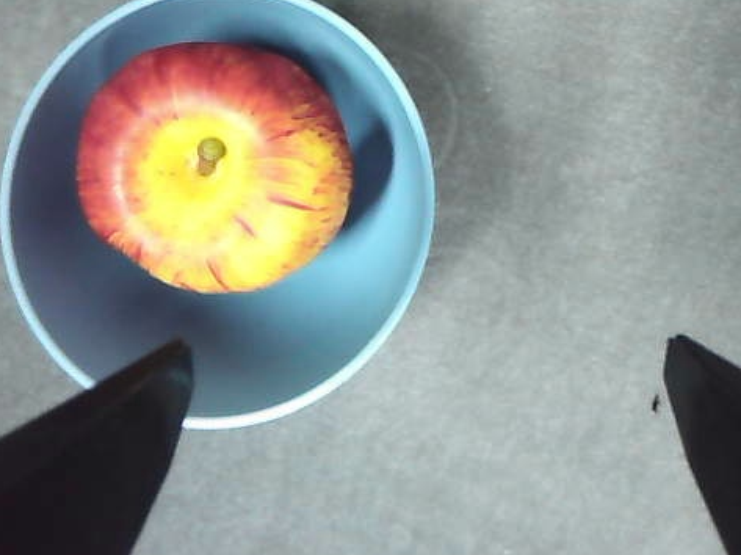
measured fingertip distance to the blue bowl at 309,358: 3.5 inches
